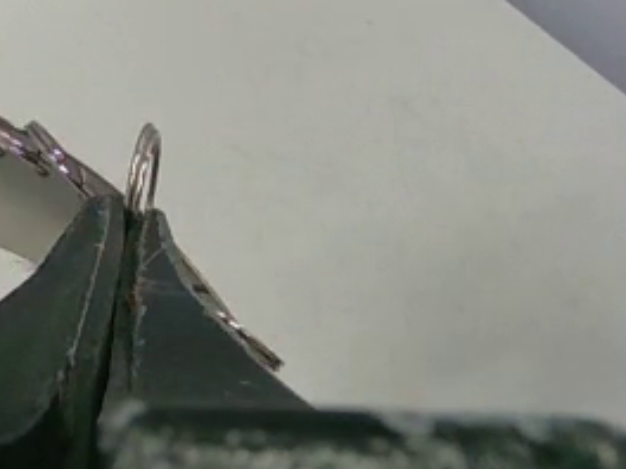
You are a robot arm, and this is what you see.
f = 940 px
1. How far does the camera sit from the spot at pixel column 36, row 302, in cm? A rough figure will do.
10 cm, roughly.
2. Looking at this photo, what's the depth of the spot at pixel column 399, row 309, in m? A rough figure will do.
Maybe 0.61 m.
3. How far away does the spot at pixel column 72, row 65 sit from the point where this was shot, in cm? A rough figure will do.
The depth is 66 cm.
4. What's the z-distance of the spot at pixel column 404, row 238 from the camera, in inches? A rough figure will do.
Estimated at 26 in.
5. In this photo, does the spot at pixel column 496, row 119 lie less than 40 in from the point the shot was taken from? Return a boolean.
True
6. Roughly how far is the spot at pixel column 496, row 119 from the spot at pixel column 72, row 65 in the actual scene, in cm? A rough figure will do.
Around 35 cm.
